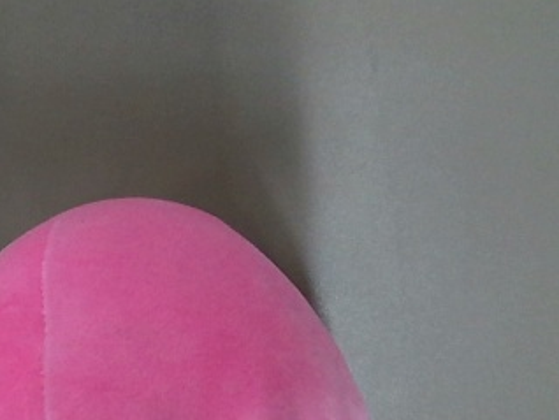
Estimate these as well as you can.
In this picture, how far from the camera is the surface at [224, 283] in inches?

7.2

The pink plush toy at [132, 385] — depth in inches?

6.2

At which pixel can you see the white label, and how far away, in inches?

White label not found.

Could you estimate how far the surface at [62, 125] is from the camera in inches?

10.5

